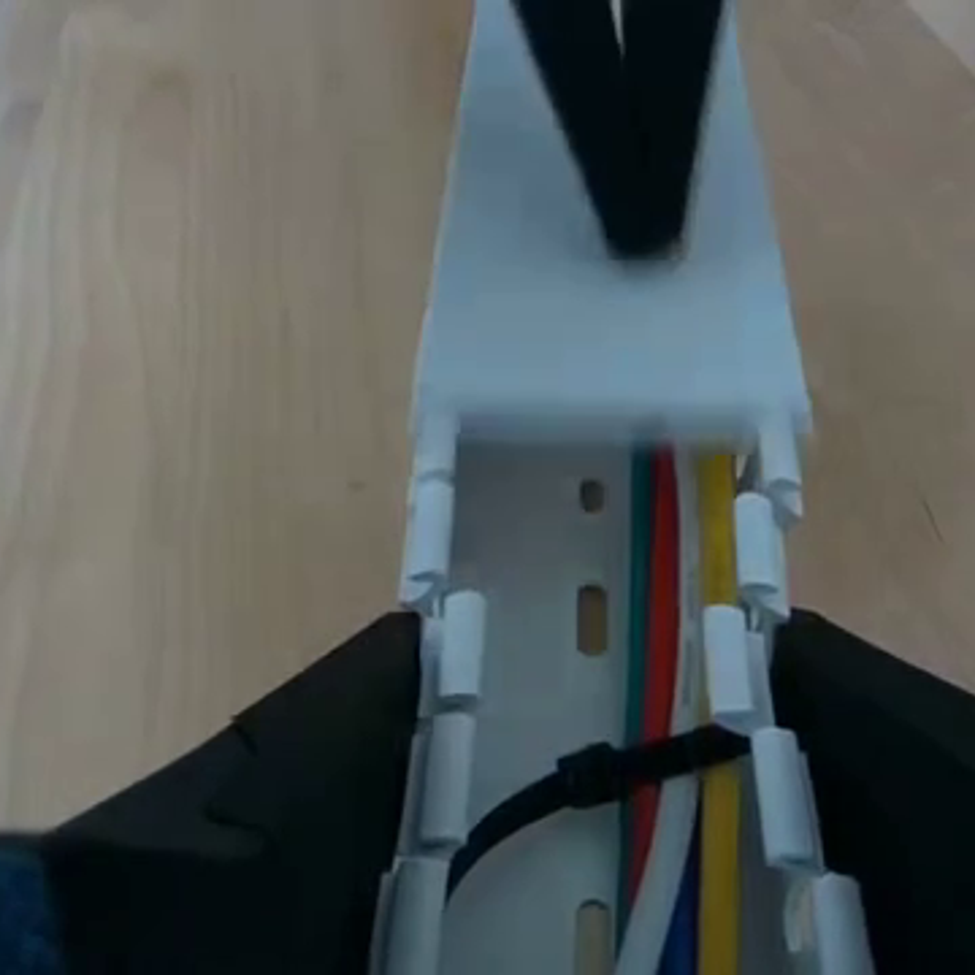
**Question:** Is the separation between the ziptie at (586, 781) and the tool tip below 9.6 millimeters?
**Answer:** no

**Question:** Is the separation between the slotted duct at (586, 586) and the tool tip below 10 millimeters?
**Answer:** no

